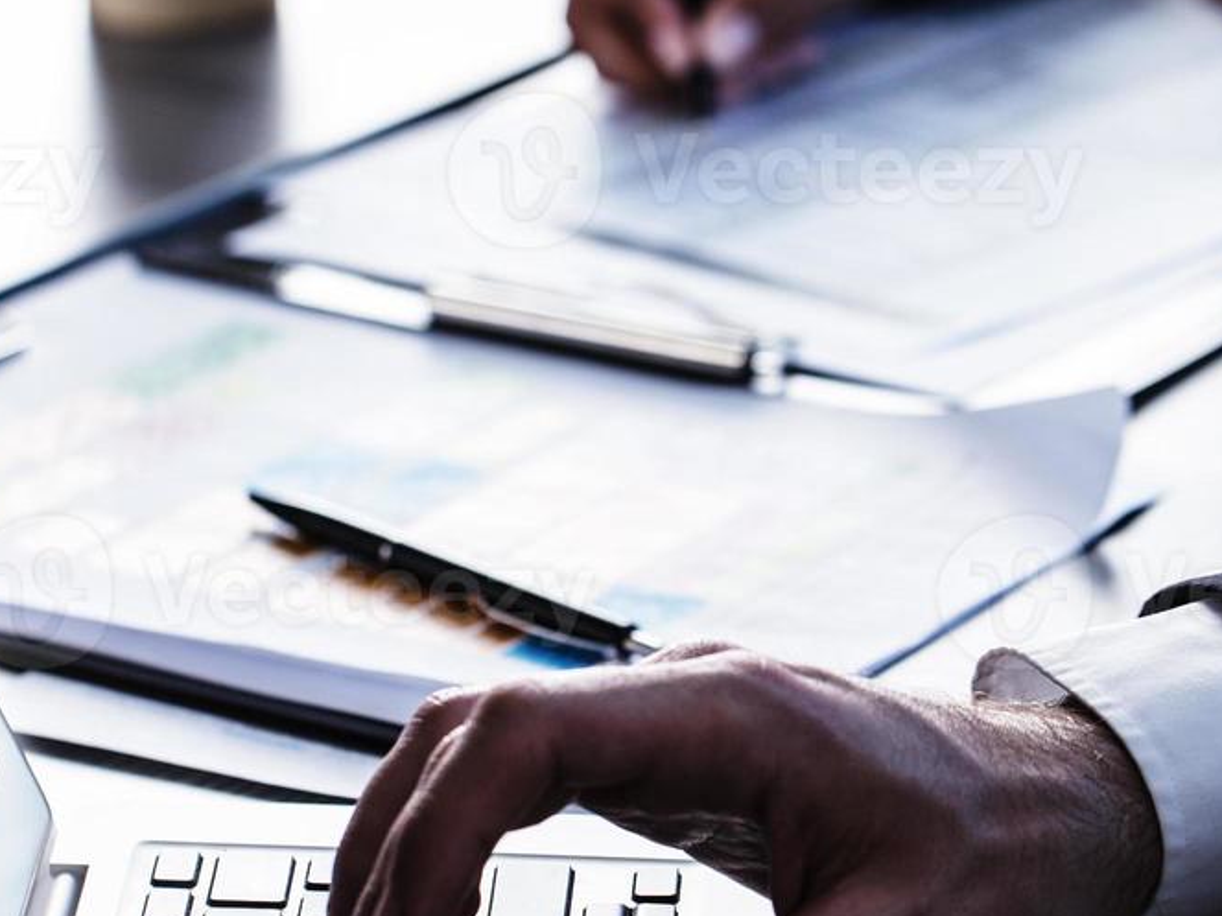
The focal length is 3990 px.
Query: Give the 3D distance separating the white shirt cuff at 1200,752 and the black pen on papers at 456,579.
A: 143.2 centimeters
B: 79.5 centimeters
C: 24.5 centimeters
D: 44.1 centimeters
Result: C
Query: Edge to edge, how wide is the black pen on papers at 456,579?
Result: 0.8 centimeters
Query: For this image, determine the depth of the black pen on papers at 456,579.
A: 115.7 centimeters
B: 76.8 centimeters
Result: A
